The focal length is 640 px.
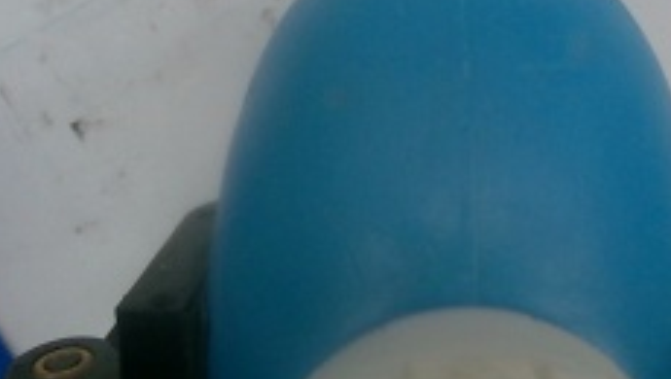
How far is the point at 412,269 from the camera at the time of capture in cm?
6.9

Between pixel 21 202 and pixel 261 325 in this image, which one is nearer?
pixel 261 325

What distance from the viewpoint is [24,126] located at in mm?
263

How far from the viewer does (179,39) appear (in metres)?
0.25

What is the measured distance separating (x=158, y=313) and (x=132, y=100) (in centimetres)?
19.9

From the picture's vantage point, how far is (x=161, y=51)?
0.25 meters

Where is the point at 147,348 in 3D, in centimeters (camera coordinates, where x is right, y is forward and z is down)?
(-2.2, 7.5, 1.9)

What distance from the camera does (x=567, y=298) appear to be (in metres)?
0.07

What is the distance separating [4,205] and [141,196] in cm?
5.9

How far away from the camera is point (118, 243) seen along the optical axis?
27.0cm

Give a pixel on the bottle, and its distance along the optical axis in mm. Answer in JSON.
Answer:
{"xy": [462, 173], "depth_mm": 72}

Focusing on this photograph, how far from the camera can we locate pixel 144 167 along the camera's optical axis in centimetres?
26.3

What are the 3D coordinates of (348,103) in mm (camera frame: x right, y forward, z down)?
(2, 77, -10)

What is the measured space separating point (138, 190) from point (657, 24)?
0.22m

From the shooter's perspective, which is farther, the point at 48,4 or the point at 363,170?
the point at 48,4

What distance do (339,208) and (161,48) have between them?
0.659 feet

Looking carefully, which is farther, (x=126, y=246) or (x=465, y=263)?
(x=126, y=246)

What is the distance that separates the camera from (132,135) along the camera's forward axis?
261mm
